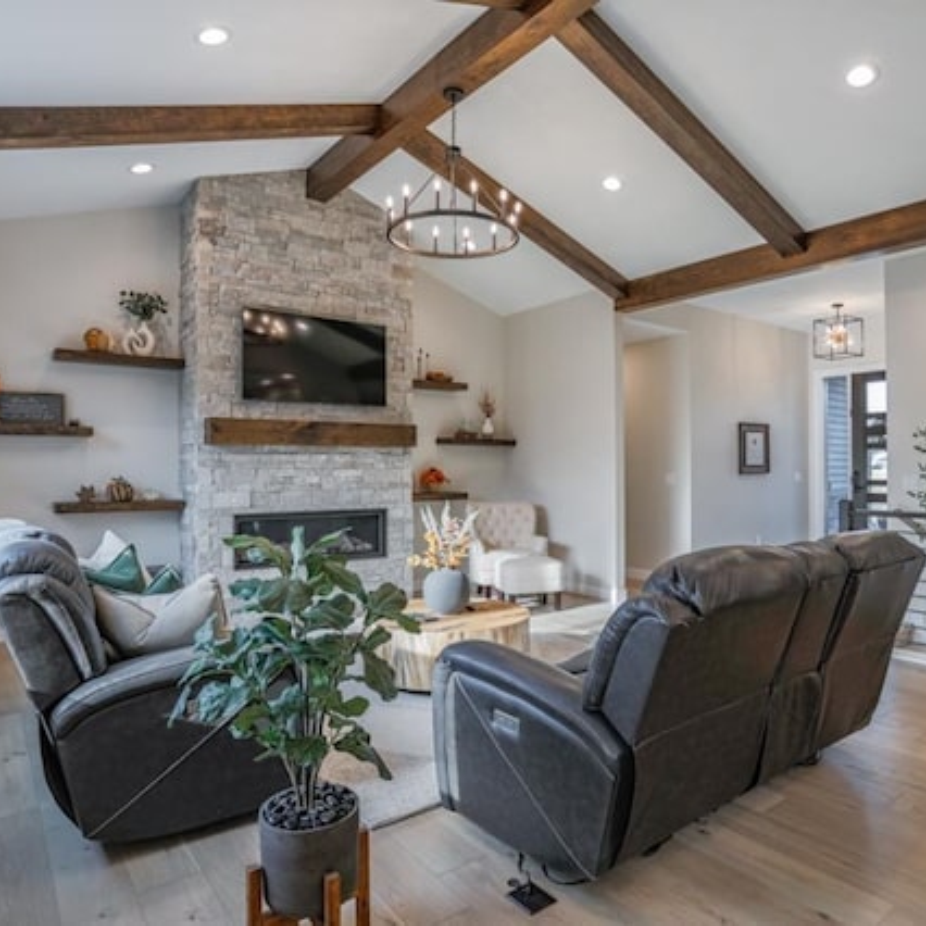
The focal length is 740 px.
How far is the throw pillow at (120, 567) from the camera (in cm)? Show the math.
Opposite edges: (87, 579), (138, 554)
Physical size ≈ 24.4 cm
Size in the image = √((138 - 87)² + (579 - 554)²) = 57 px
Depth = focal length × physical size / size in the image = 740 × 24.4 / 57 = 316.8 cm
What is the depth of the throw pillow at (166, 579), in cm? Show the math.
Opposite edges: (146, 585), (183, 585)
Physical size ≈ 16.4 cm
Size in the image = 183 - 146 = 37 px
Depth = focal length × physical size / size in the image = 740 × 16.4 / 37 = 328.0 cm
